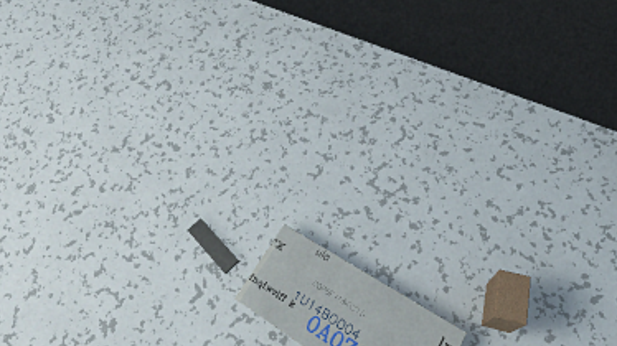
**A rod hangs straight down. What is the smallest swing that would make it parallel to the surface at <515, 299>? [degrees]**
90

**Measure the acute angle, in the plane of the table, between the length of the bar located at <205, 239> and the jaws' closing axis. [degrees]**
47

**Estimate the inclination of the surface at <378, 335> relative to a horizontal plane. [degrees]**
0

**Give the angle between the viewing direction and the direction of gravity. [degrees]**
25

